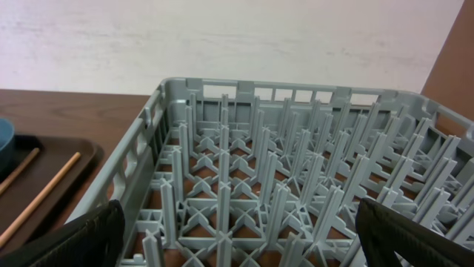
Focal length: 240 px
Prompt: What's the approach-axis offset to the grey rack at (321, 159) from the fingertips?
Response: 6.4 inches in the pointing direction.

Prompt: sideways offset the grey rack vs gripper
Response: 3.8 inches to the right, more or less.

